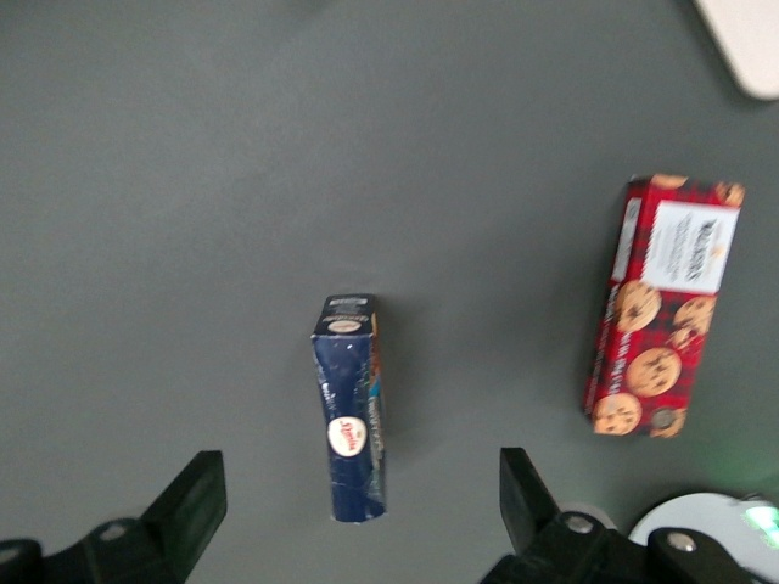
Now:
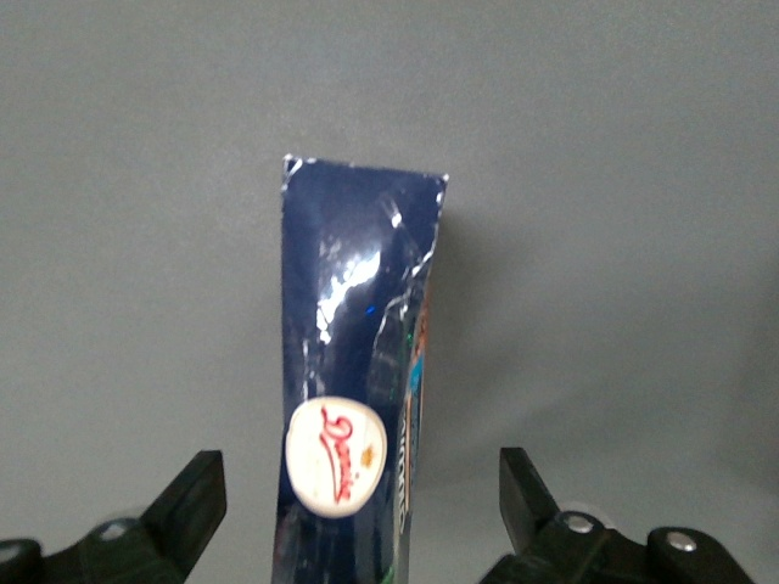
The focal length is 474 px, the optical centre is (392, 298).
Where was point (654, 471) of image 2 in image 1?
[511, 377]
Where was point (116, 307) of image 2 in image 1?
[216, 346]
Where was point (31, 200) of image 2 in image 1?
[156, 296]
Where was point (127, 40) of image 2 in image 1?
[197, 202]
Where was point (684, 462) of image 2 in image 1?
[525, 370]
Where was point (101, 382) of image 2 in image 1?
[215, 387]
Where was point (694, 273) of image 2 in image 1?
[514, 278]
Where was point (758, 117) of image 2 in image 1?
[531, 198]
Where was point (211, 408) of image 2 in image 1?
[279, 389]
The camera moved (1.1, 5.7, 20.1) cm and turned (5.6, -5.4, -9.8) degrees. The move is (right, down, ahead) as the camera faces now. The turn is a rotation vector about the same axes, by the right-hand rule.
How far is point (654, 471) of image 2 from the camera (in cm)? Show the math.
Same point in image 1: (511, 377)
Lens distortion: small
Corrected for the turn = (511, 377) rotated by (-5.6, 5.4, 9.8) degrees = (543, 453)
Shift in x = 543 − 654 = -111 px
Pixels from centre = 543 − 392 = 151 px
Depth = (focal length × move right − pixels from centre × move ahead) ÷ shift = (474 × 1.1 − 151 × 20.1) ÷ (-111) = (521.4 − 3035.1) ÷ (-111) = -2513.7 ÷ (-111) = 22.6 cm
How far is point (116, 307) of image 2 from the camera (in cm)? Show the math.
Same point in image 1: (216, 346)
Lens distortion: small
Corrected for the turn = (216, 346) rotated by (-5.6, 5.4, 9.8) degrees = (254, 364)
Shift in x = 254 − 116 = 138 px
Pixels from centre = 254 − 392 = -138 px
Depth = (focal length × move right − pixels from centre × move ahead) ÷ shift = (474 × 1.1 − (-138) × 20.1) ÷ 138 = (521.4 − (-2773.8)) ÷ 138 = 3295.2 ÷ 138 = 23.9 cm
